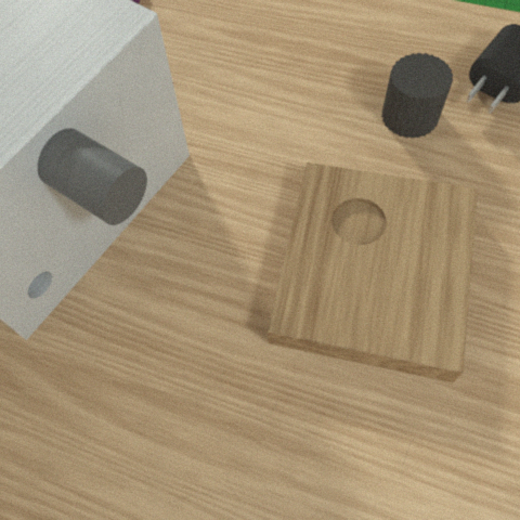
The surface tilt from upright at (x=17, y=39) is 90 degrees.
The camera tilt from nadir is 27 degrees.
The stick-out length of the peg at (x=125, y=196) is 3.4 centimeters.
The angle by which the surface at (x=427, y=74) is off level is 0 degrees.
